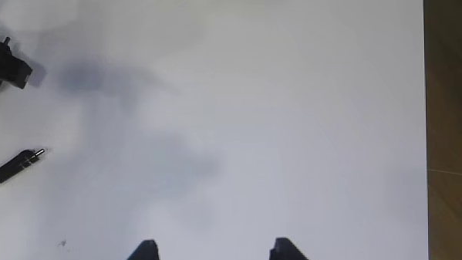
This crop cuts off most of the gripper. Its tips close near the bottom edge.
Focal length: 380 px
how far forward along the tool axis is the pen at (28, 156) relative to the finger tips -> 25.9 cm.
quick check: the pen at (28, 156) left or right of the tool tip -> Left, I think.
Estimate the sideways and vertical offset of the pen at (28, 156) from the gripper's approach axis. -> Move the gripper 18.0 cm to the left and 7.1 cm down.
